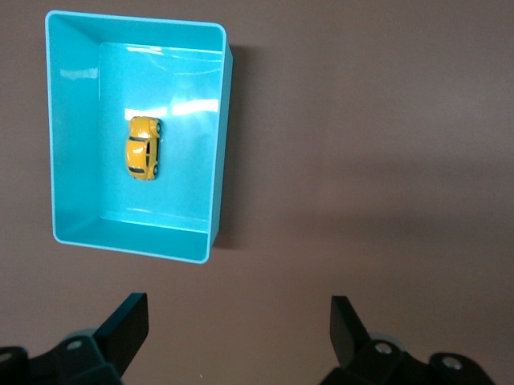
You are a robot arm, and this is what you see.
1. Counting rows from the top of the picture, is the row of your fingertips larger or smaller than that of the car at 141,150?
larger
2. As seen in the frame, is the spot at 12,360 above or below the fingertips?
below
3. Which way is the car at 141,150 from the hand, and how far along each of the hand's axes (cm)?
17.6 to the left, then 10.5 up, then 33.5 forward
